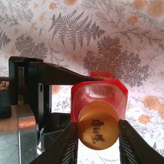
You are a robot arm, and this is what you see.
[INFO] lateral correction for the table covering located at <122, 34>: Right: 2.3 in
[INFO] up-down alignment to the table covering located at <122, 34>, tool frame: Up: 1.4 in
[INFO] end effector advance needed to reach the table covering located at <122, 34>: 9.9 in
